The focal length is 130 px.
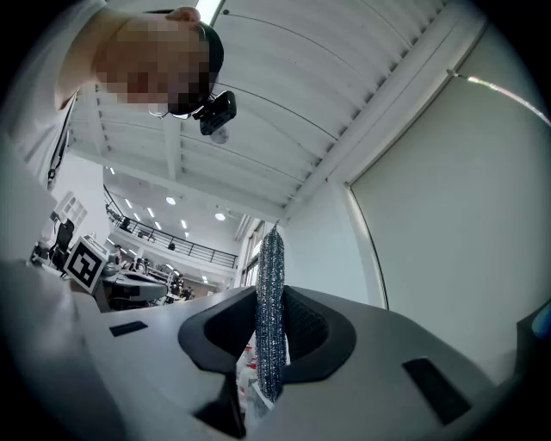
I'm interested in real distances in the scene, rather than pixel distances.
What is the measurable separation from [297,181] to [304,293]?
1.949 m

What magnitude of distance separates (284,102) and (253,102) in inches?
12.71

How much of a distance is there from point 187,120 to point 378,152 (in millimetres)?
2225

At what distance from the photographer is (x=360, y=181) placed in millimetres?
1293

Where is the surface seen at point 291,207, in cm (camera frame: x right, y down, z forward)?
(29.0, -21.7, 211.3)

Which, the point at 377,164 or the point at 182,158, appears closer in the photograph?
the point at 377,164

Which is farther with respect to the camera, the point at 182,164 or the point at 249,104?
the point at 182,164

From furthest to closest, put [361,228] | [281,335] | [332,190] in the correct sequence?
[332,190]
[361,228]
[281,335]

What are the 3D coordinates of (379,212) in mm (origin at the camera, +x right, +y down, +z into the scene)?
(953, -73, 990)

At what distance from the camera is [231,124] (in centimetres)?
127.3

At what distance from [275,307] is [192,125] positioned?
77.92 inches

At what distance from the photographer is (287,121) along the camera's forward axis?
48.49 inches

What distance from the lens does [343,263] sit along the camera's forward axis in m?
0.970

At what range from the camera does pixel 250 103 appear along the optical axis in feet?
3.586

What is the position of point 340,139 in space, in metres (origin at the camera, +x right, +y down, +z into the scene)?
(0.797, -0.971, 1.311)

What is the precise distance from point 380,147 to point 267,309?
168.6cm

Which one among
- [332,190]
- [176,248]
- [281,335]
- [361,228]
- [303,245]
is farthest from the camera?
[176,248]

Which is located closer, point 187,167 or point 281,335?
point 281,335

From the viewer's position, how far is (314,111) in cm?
112.6

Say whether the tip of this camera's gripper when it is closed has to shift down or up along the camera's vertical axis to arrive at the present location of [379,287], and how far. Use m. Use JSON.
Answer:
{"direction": "down", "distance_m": 0.433}

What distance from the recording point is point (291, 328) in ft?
0.266

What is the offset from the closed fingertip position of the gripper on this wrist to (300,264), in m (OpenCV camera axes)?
(0.337, 0.488, 1.414)

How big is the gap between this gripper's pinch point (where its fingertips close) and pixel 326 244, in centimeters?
126.6

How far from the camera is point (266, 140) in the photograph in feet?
4.706

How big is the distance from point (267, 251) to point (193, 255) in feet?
23.317

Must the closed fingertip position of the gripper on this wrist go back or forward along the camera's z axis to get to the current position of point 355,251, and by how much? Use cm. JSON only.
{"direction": "forward", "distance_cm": 78.1}

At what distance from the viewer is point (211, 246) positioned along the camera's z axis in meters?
6.180
